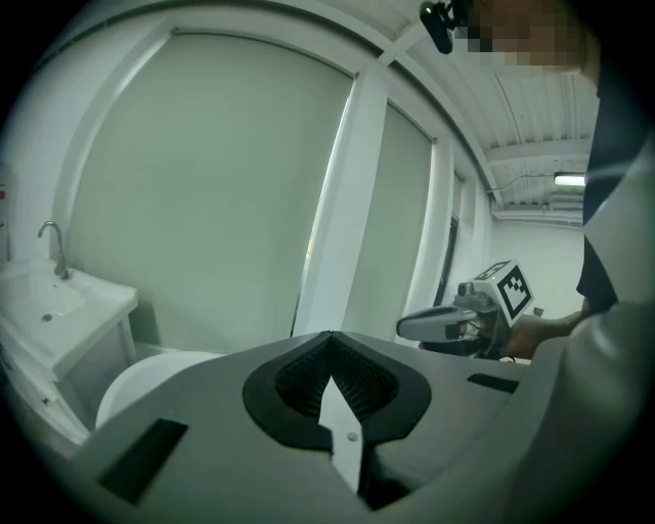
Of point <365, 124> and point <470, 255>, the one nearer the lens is point <365, 124>.
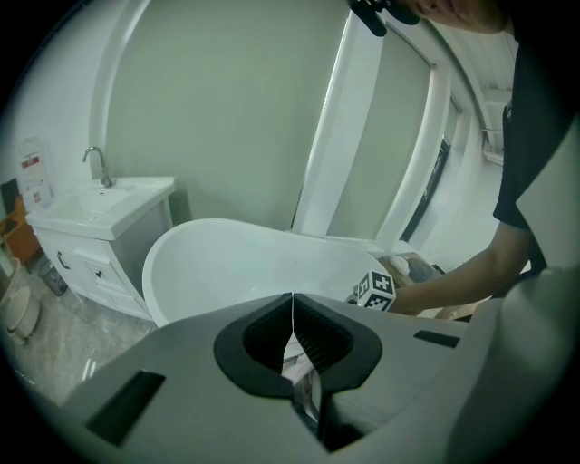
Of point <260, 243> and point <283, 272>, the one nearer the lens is point <260, 243>.
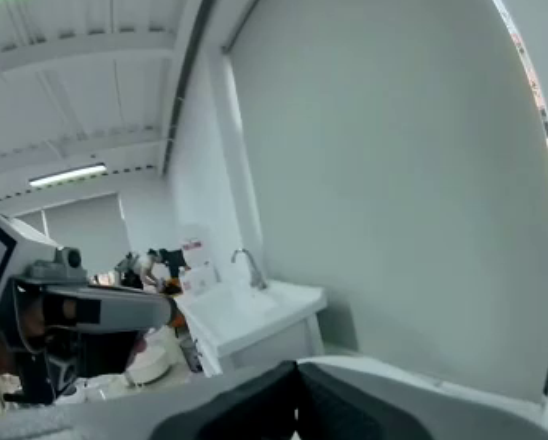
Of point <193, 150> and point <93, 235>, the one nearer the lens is point <193, 150>.
